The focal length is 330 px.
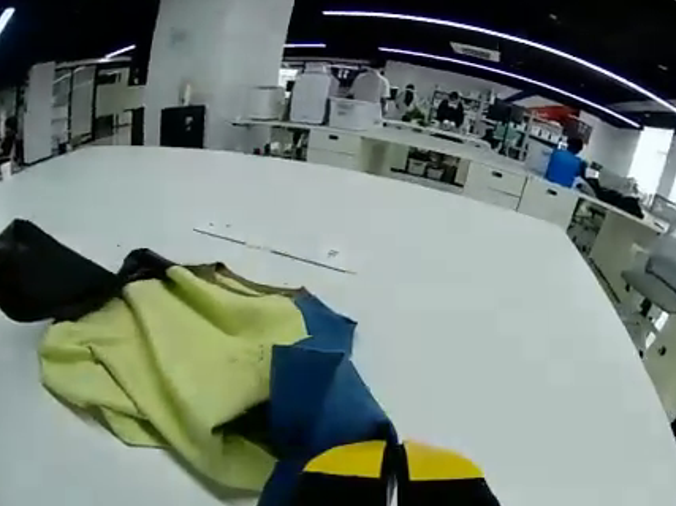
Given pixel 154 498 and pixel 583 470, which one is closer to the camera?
pixel 154 498

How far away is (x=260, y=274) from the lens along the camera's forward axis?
0.415 meters

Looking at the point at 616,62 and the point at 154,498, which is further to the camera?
the point at 616,62

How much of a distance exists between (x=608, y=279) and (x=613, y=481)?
9.850ft

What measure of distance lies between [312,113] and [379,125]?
66.0cm

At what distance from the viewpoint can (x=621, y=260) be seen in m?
2.097

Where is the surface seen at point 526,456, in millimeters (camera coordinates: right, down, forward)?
(146, 161, 199)

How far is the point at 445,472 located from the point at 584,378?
1.042ft

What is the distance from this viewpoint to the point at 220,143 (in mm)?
2647

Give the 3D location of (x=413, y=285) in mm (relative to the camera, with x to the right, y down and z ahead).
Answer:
(98, 42, 425)

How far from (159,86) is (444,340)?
3249 mm

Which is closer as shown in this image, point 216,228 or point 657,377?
point 216,228

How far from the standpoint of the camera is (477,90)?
5220 mm

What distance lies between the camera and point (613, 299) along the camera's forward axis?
1969 millimetres

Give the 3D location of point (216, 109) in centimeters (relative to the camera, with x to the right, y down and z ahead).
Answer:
(-103.7, -119.1, 247.7)

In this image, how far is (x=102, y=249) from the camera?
438 mm

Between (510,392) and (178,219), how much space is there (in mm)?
570

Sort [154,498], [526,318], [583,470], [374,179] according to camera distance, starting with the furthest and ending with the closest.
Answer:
[374,179], [526,318], [583,470], [154,498]

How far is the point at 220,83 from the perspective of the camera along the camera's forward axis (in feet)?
7.892

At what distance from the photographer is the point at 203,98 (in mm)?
2417

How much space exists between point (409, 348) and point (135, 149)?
1.417 metres

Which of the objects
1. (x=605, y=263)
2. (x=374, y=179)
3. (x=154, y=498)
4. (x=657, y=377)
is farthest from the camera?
(x=605, y=263)

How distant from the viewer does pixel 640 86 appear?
3170mm
